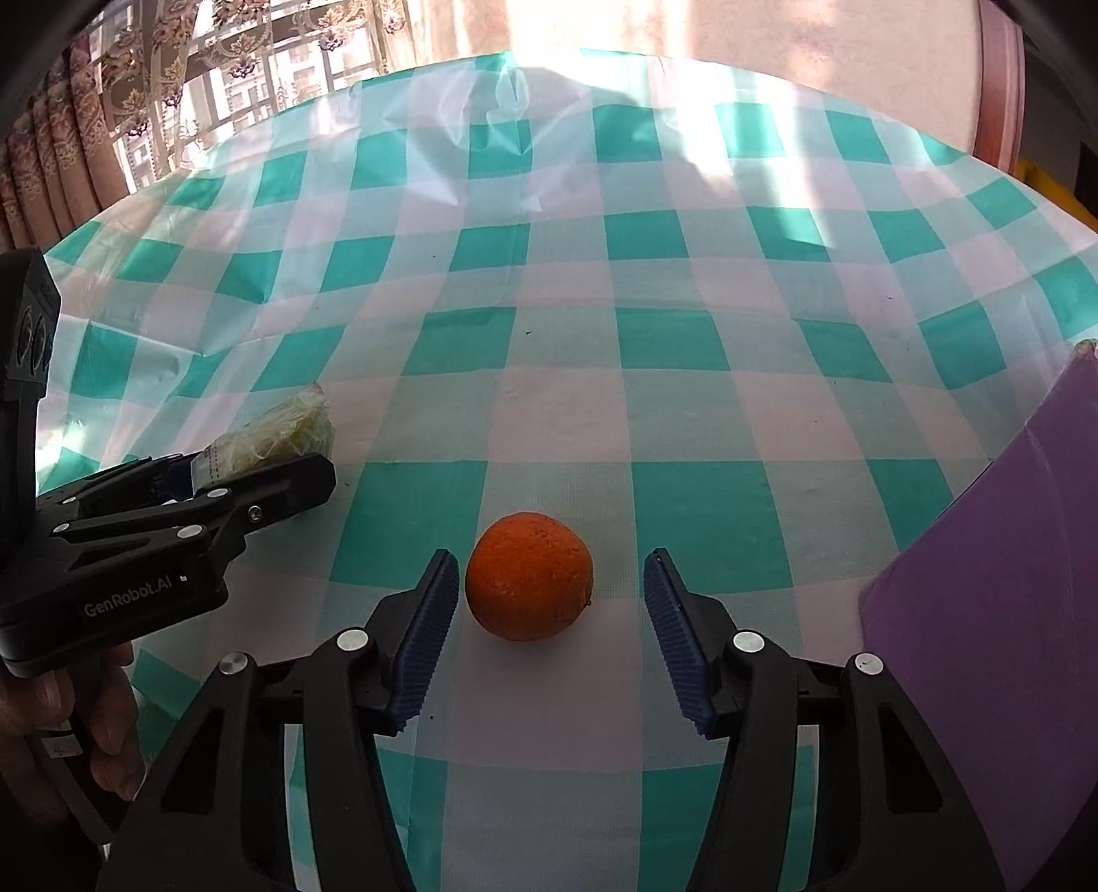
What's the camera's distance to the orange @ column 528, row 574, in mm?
The z-distance from the camera to the orange @ column 528, row 574 is 102 millimeters.
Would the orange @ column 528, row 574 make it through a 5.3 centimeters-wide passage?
yes
